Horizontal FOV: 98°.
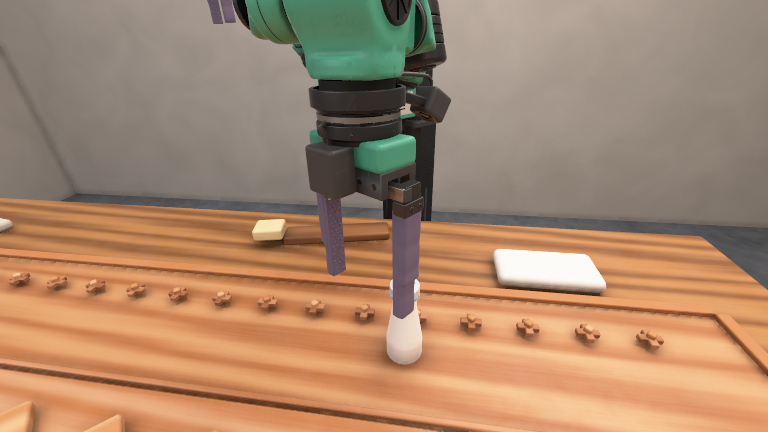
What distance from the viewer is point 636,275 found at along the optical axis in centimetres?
59.0

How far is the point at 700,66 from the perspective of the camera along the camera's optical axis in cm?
169.3

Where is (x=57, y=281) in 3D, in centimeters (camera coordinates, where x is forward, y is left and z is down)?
(54.5, 53.1, 10.7)

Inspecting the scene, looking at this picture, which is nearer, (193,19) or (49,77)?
(193,19)

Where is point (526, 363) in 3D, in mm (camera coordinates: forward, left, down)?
(407, -173, 179)

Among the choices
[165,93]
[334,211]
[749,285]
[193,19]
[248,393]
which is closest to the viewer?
[334,211]

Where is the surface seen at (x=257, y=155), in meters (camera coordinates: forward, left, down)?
(2.313, 0.874, -0.418)

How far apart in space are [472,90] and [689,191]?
1.438m

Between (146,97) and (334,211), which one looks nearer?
(334,211)

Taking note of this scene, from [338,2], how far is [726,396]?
541 mm

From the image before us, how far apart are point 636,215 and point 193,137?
9.751ft

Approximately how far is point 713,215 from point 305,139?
8.471 ft

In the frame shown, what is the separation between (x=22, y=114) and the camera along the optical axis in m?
2.341

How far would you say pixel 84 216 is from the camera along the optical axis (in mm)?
832

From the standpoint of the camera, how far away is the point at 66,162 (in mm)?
2591

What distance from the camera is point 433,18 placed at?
448 mm

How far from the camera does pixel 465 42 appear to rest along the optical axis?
1.797 metres

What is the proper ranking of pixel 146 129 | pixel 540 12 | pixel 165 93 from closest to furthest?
pixel 540 12
pixel 165 93
pixel 146 129

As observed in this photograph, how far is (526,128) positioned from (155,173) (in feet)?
8.587

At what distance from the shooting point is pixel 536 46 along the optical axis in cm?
175.7

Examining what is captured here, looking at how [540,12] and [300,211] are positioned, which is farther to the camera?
[300,211]

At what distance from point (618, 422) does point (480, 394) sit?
0.137m

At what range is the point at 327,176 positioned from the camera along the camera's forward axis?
0.233m
